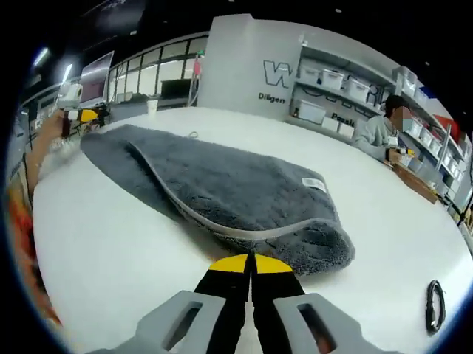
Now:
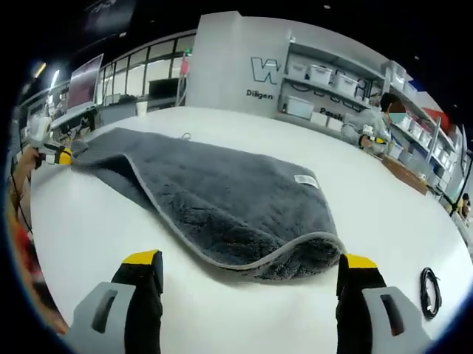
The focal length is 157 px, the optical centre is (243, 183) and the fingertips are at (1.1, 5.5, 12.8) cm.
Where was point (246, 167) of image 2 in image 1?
[252, 168]
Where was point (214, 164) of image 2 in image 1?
[220, 163]
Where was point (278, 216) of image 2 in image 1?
[281, 220]
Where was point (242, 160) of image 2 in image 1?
[248, 160]
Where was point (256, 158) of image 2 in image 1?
[263, 160]
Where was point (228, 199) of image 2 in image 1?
[231, 199]
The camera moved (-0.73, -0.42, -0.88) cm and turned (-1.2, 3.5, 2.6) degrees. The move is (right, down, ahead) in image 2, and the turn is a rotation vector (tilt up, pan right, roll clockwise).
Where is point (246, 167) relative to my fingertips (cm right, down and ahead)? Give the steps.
Same point in image 1: (252, 168)
Lens distortion: small
Without the rotation = (252, 168) rotated by (1.2, -3.5, -2.6) degrees = (242, 165)
Disparity in x = 242 - 246 = -4 px, too small to triangulate
Depth ~ 30.2 cm
Right of the camera = (x - centre x) * depth / focal length = (246 - 243) * 30.2 / 157 = 0.6 cm
Down from the camera = (y - centre y) * depth / focal length = (167 - 183) * 30.2 / 157 = -3.1 cm
From the fingertips = (right, down, depth) - fingertips = (0.6, -3.1, 30.2) - (1.1, 5.5, 12.8) = (-0.5, -8.6, 17.4) cm
Is that point where the fingertips would close? no
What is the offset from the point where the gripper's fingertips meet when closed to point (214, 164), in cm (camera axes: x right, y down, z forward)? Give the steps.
Same point in image 1: (220, 163)
Lens distortion: small
Without the rotation = (220, 163) rotated by (1.2, -3.5, -2.6) degrees = (209, 161)
Disparity in x = 209 - 214 = -5 px, too small to triangulate
Depth ~ 29.7 cm
Right of the camera ~ -5.6 cm
Down from the camera ~ -3.8 cm
From the fingertips = (right, down, depth) - fingertips = (-5.6, -3.8, 29.7) - (1.1, 5.5, 12.8) = (-6.7, -9.3, 16.9) cm
Is that point where the fingertips would close? no
